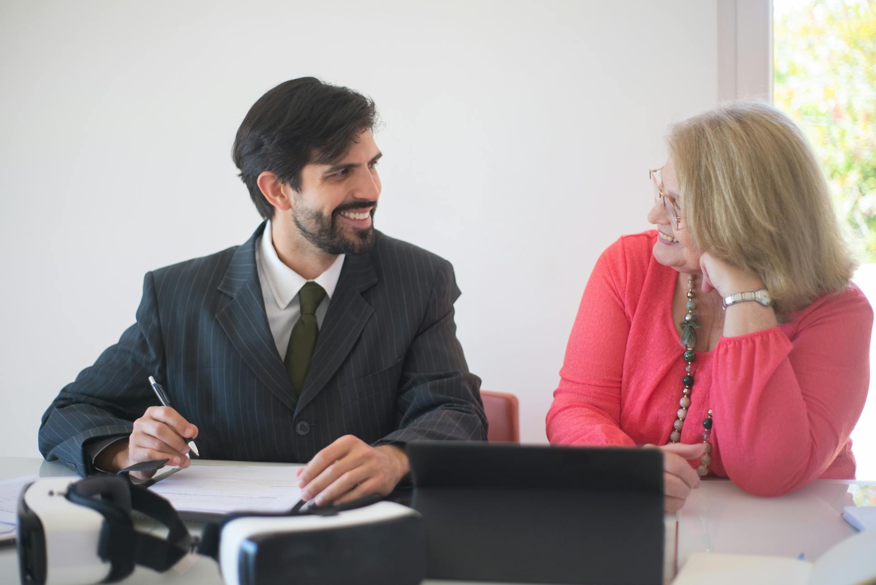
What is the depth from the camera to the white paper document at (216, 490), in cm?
117.4
